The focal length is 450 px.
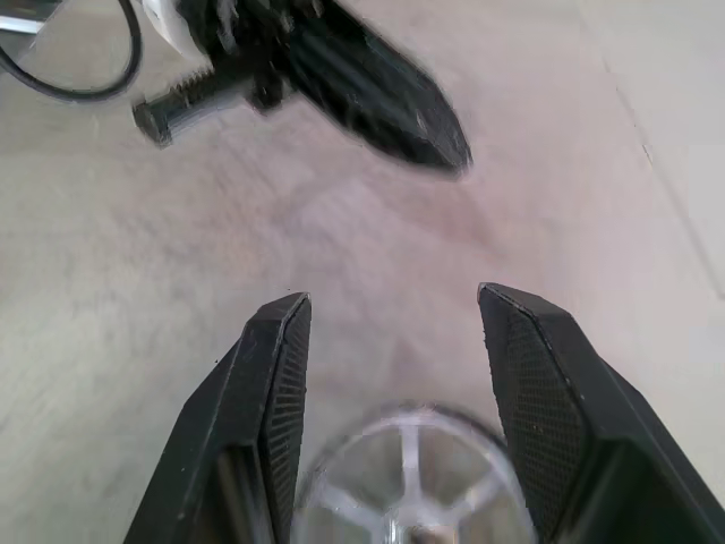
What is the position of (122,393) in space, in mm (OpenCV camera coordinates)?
(-80, 42, 152)

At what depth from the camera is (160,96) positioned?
0.144 meters

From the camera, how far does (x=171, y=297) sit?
6.92 inches

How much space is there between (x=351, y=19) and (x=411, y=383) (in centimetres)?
13.0

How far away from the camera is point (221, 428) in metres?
0.061

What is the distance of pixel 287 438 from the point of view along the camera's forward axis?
71 mm

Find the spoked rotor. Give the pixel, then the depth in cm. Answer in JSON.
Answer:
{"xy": [412, 482], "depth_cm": 14.6}

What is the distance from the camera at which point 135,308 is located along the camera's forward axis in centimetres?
17.1

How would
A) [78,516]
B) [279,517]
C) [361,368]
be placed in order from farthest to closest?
[361,368] > [78,516] > [279,517]

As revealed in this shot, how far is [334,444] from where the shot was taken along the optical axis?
149 mm

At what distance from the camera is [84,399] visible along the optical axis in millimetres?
149

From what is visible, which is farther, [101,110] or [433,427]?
[101,110]

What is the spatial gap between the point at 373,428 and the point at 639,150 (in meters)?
0.240

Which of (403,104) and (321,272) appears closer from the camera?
(403,104)

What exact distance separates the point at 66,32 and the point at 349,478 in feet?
0.940

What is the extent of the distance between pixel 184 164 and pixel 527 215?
0.172 meters

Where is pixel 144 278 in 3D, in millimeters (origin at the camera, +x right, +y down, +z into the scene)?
(-86, 3, 179)

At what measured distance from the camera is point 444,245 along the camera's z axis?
0.208 metres
